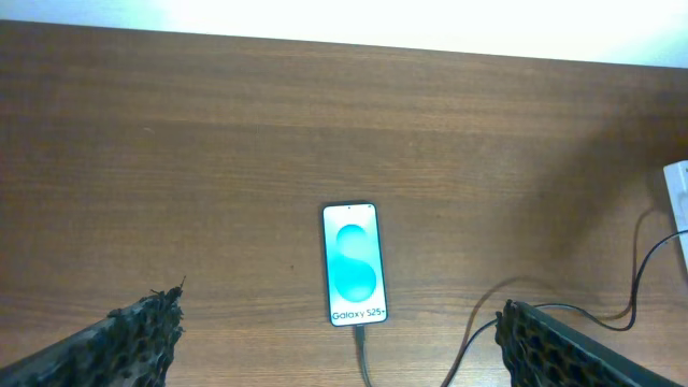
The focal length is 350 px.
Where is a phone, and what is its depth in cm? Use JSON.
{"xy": [357, 296], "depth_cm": 46.0}
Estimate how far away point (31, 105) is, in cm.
47.8
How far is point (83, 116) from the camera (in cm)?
48.3
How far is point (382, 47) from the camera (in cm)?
57.1
